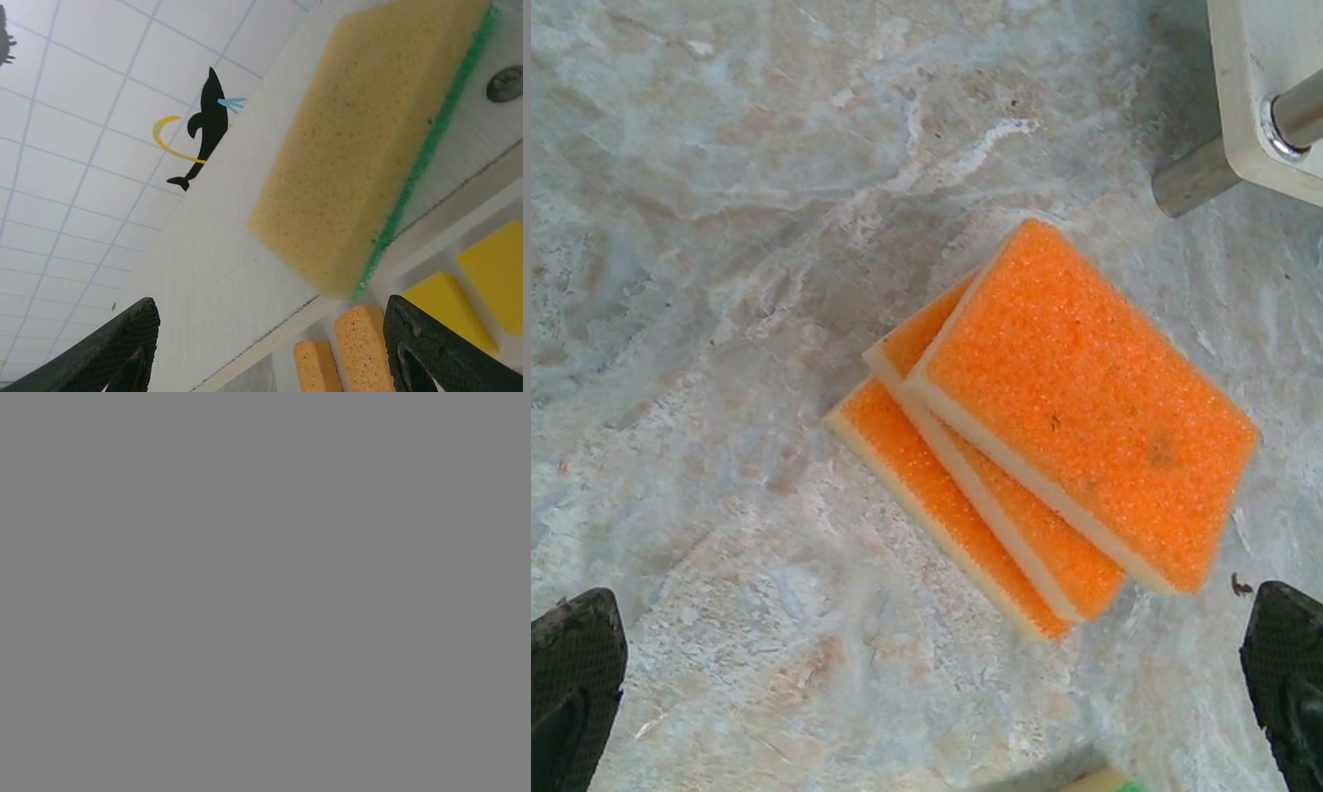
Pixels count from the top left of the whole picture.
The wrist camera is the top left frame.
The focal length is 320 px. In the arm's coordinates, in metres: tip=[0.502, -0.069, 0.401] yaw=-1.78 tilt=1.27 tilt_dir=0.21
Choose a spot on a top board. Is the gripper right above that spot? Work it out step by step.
Top board: at (228, 269)
Going straight down, the gripper lands at: (358, 330)
Gap right in the image ≈ -0.094 m
Gap up in the image ≈ 0.054 m
Image right, in the arm's axes = (cos(yaw), sin(yaw)) = (cos(-1.78), sin(-1.78)) = (-0.208, -0.978)
Image up, in the arm's axes = (-sin(yaw), cos(yaw)) = (0.978, -0.208)
Move = gap right × image right + gap up × image up = -0.094 × (-0.208, -0.978) + 0.054 × (0.978, -0.208) = (0.072, 0.081) m
Goal = tip + move = (0.502, -0.069) + (0.072, 0.081) = (0.574, 0.012) m
Distance to move = √(0.072² + 0.081²) = 0.108 m
Lined up (within 0.02 m)? 0.108 ≥ 0.02, so no
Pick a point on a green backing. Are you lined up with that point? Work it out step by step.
Green backing: at (427, 150)
Going straight down, the gripper lands at: (358, 330)
Gap right in the image ≈ 0.045 m
Gap up in the image ≈ 0.052 m
Image right, in the arm's axes = (cos(yaw), sin(yaw)) = (cos(-1.78), sin(-1.78)) = (-0.208, -0.978)
Image up, in the arm's axes = (-sin(yaw), cos(yaw)) = (0.978, -0.208)
Move = gap right × image right + gap up × image up = 0.045 × (-0.208, -0.978) + 0.052 × (0.978, -0.208) = (0.041, -0.055) m
Goal = tip + move = (0.502, -0.069) + (0.041, -0.055) = (0.543, -0.124) m
Distance to move = √(0.041² + (-0.055)²) = 0.069 m
Lined up (within 0.02 m)? 0.069 ≥ 0.02, so no
